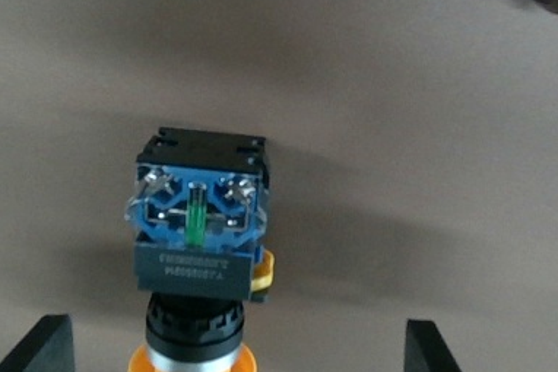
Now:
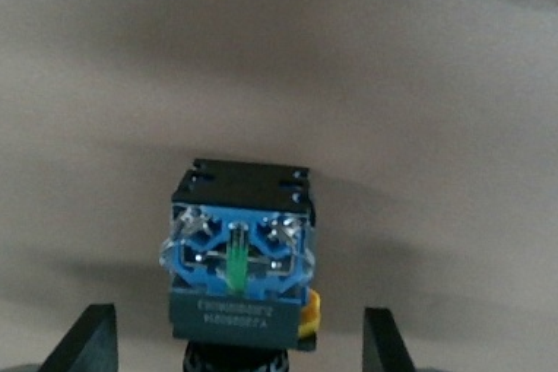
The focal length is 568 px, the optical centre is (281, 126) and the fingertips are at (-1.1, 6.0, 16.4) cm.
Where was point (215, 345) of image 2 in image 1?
[175, 296]
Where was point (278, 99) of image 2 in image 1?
[238, 74]
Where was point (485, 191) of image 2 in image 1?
[426, 162]
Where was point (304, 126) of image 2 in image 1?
[263, 100]
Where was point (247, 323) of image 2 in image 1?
[205, 275]
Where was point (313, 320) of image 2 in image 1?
[266, 275]
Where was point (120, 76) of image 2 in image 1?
[93, 51]
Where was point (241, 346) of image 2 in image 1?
[199, 297]
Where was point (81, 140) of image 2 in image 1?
[56, 113]
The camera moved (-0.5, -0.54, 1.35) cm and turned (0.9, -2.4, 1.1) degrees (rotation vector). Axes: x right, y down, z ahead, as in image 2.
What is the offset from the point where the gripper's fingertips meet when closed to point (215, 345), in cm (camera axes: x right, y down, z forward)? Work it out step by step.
Same point in image 1: (175, 296)
Lens distortion: small
Corrected for the turn = (175, 296) rotated by (-0.9, 2.4, -1.1) degrees = (202, 306)
Disparity in y = 306 - 345 = -39 px
Pixels from centre = 306 - 126 = 180 px
Depth = (focal length * move down - pixels from centre * move ahead) / disparity = (568 * (-0.54) - 180 * 1.35) / (-39) = (-306.72 - 243) / (-39) = -549.72 / (-39) = 14.1 cm
Right of the camera = (x - centre x) * depth / focal length = (215 - 281) * 14.1 / 568 = -1.6 cm
Down from the camera = (y - centre y) * depth / focal length = (345 - 126) * 14.1 / 568 = 5.4 cm
From the fingertips = (right, down, depth) - fingertips = (-1.6, 5.4, 14.1) - (-1.1, 6.0, 16.4) = (-0.5, -0.6, -2.3) cm
Between the fingers? yes
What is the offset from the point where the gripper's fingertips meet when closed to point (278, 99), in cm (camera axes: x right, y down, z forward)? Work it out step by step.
Same point in image 1: (238, 74)
Lens distortion: small
Corrected for the turn = (238, 74) rotated by (-0.9, 2.4, -1.1) degrees = (261, 84)
Disparity in x = 261 - 278 = -17 px
Pixels from centre = 261 - 281 = -20 px
Depth = (focal length * move right - pixels from centre * move ahead) / disparity = (568 * (-0.5) - (-20) * 1.35) / (-17) = (-284 - (-27)) / (-17) = -257 / (-17) = 15.1 cm
Right of the camera = (x - centre x) * depth / focal length = (278 - 281) * 15.1 / 568 = -0.1 cm
Down from the camera = (y - centre y) * depth / focal length = (99 - 126) * 15.1 / 568 = -0.7 cm
From the fingertips = (right, down, depth) - fingertips = (-0.1, -0.7, 15.1) - (-1.1, 6.0, 16.4) = (1.0, -6.7, -1.3) cm
Between the fingers? no
